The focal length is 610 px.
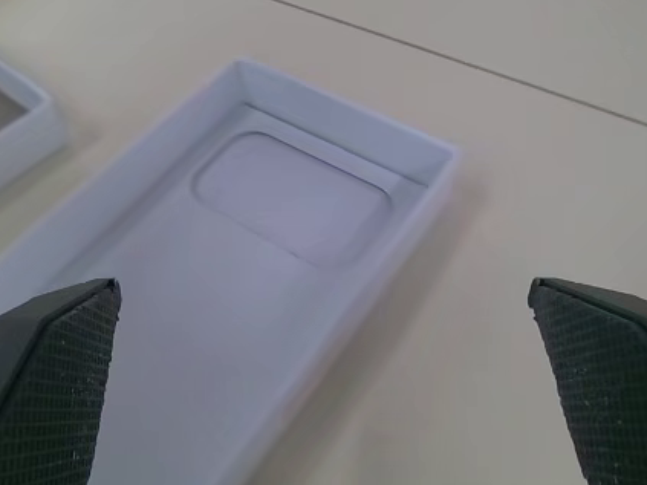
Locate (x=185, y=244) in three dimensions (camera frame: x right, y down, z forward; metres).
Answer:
(-0.050, 0.001, 0.216)

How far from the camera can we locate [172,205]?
229 mm

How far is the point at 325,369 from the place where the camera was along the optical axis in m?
0.178

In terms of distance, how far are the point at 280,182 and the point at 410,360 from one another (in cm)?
8.9

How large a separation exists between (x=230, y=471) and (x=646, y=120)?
213 mm

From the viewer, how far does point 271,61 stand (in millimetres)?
284

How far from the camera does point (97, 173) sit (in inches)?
8.60

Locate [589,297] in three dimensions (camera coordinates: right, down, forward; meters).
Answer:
(0.038, 0.008, 0.089)

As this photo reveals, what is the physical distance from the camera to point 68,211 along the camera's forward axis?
210mm

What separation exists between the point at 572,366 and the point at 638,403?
0.016m

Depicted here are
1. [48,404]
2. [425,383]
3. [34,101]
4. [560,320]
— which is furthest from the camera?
[34,101]

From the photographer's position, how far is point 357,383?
17.7cm

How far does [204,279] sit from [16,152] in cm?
10.1

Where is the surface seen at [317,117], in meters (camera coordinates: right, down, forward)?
(-0.003, -0.051, 0.246)

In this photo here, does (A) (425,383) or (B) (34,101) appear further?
(B) (34,101)

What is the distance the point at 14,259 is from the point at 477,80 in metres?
0.202

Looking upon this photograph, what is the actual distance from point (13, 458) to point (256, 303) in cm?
13.8

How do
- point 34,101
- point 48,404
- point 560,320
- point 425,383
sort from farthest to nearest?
point 34,101
point 425,383
point 560,320
point 48,404

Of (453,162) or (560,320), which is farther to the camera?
(453,162)

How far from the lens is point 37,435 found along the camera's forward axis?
6.5 centimetres

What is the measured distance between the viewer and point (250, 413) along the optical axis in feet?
0.558

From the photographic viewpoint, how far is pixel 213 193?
0.233 m

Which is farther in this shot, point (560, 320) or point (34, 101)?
point (34, 101)
